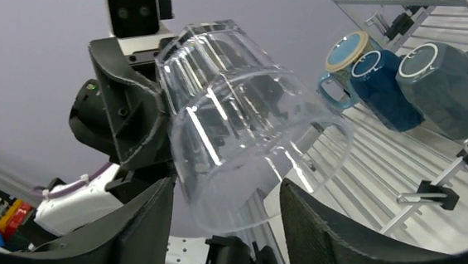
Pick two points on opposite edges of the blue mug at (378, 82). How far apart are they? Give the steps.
Actual span ≈ 12.1 cm
Edges: (368, 53), (396, 130)
Span in pixels = √((396 − 368)² + (130 − 53)²) = 82 px
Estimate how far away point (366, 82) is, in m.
0.446
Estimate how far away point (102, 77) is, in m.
0.225
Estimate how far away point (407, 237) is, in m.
0.434
